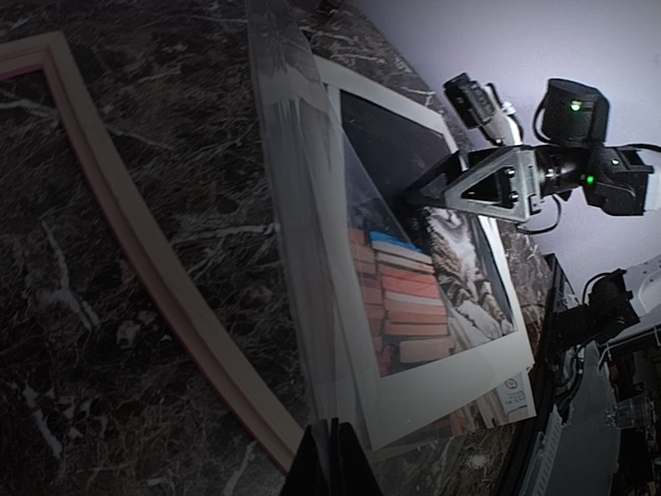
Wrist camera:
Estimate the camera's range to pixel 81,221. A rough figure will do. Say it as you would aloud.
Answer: eighteen centimetres
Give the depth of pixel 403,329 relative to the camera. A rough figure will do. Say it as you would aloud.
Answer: twenty-nine centimetres
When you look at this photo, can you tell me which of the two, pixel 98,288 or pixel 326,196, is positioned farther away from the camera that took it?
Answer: pixel 326,196
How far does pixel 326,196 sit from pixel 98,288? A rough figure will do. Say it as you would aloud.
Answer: nineteen centimetres
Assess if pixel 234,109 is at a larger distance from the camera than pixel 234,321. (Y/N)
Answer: Y
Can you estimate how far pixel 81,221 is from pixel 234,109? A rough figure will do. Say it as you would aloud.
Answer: sixteen centimetres
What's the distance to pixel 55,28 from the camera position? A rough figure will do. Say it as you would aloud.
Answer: twenty centimetres
